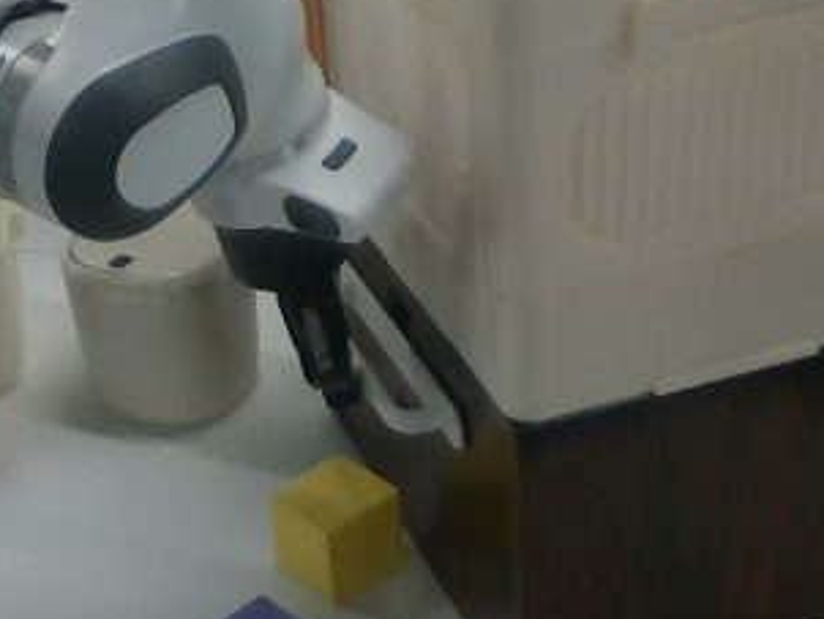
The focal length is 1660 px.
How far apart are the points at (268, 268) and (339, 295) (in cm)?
5.9
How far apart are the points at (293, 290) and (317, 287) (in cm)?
1.4
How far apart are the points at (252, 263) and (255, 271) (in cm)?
0.6
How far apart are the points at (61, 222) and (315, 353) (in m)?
0.20
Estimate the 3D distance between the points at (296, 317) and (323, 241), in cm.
5.0
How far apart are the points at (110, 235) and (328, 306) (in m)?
0.17
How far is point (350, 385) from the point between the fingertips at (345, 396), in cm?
2.6
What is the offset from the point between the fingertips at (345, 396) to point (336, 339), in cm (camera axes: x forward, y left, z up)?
-5.7, 1.0, 3.4
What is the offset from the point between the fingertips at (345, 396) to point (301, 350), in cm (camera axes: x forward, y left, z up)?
-5.4, 3.0, 2.8
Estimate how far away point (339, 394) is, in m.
0.99
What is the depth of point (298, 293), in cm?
90.2
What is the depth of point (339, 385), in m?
0.99
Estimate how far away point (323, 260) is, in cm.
89.3
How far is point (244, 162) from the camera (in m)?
0.83
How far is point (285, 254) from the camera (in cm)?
88.3
